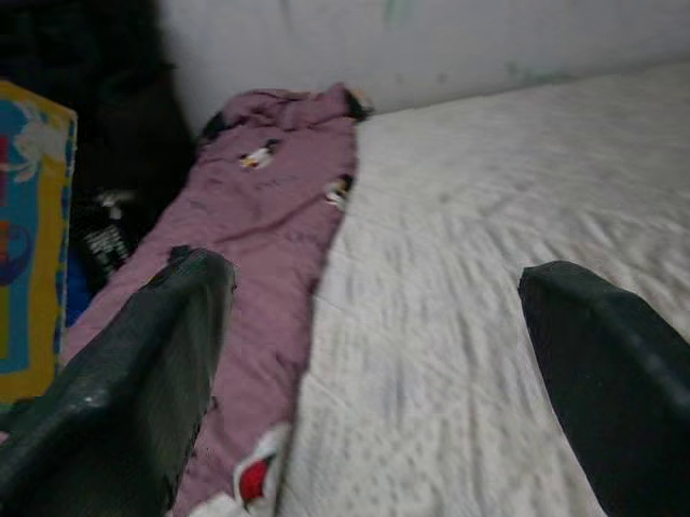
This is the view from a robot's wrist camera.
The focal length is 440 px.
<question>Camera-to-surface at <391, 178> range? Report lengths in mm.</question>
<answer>Measured from the camera, the surface at <391, 178> is 888 mm away.</answer>
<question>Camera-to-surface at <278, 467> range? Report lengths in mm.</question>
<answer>Measured from the camera, the surface at <278, 467> is 396 mm away.</answer>
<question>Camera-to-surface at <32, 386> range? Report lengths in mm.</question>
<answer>Measured from the camera, the surface at <32, 386> is 252 mm away.</answer>
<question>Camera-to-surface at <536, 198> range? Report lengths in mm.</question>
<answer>Measured from the camera, the surface at <536, 198> is 711 mm away.</answer>
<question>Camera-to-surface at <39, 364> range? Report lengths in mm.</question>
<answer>Measured from the camera, the surface at <39, 364> is 257 mm away.</answer>
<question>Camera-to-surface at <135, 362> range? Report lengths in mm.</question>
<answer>Measured from the camera, the surface at <135, 362> is 58 mm away.</answer>
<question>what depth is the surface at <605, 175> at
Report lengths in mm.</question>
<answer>The scene depth at the surface at <605, 175> is 728 mm.</answer>
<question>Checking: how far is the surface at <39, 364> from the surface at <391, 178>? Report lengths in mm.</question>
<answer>The straight-line distance between the surface at <39, 364> and the surface at <391, 178> is 722 mm.</answer>
